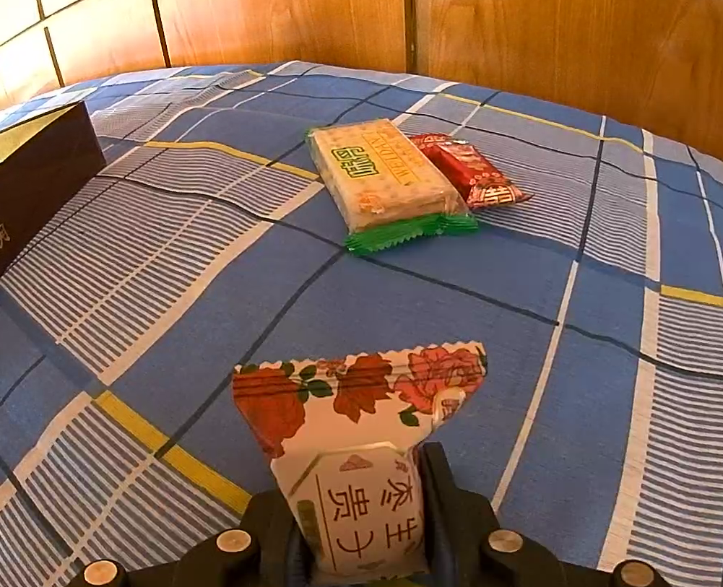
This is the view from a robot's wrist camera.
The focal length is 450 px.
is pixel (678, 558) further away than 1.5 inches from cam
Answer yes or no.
yes

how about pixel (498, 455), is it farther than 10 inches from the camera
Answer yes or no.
no

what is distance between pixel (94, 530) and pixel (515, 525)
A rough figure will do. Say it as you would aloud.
five inches

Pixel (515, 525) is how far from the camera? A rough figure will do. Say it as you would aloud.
four inches

